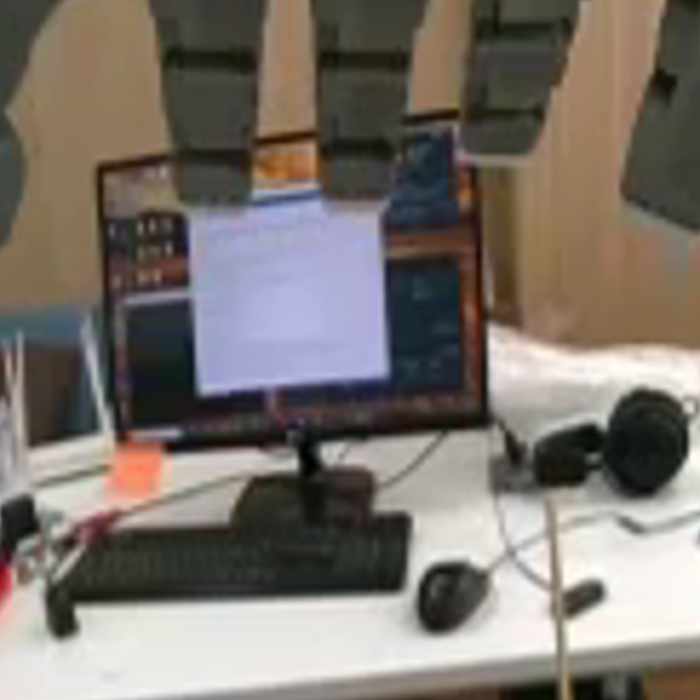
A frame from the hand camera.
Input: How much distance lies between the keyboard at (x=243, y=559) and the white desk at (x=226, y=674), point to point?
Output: approx. 0.195 m
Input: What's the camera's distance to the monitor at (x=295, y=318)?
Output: approx. 1.087 m
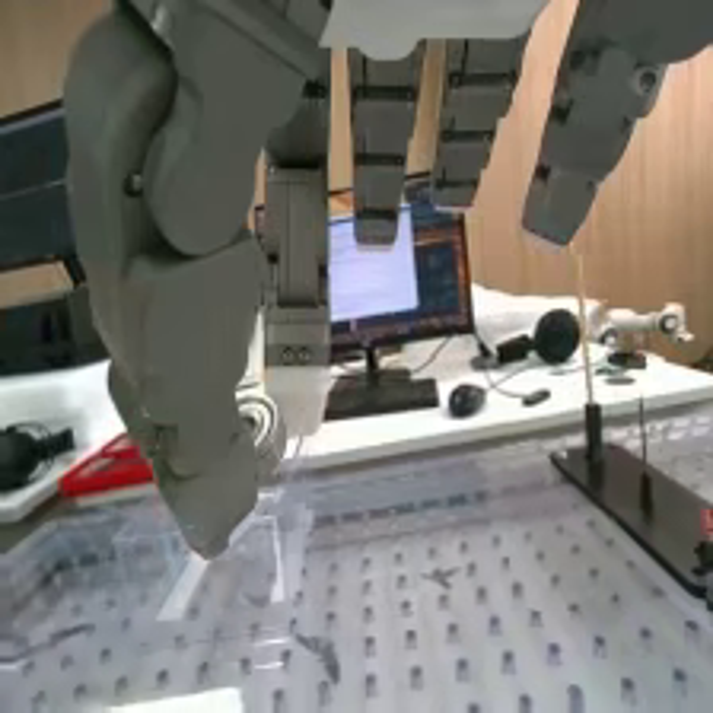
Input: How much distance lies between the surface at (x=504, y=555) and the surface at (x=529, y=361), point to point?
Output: approx. 0.886 m
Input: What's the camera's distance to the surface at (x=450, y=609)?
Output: approx. 0.270 m
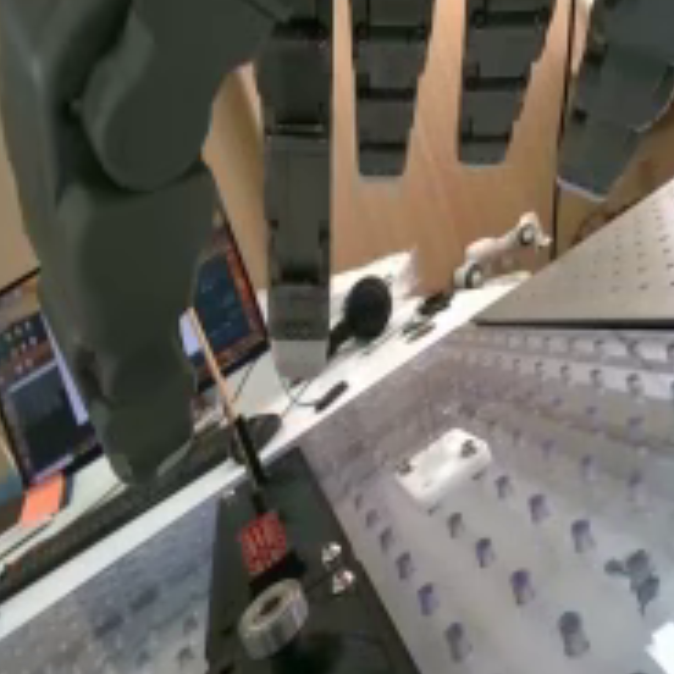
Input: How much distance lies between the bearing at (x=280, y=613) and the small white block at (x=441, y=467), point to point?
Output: approx. 0.098 m
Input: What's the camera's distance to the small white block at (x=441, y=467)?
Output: approx. 0.232 m
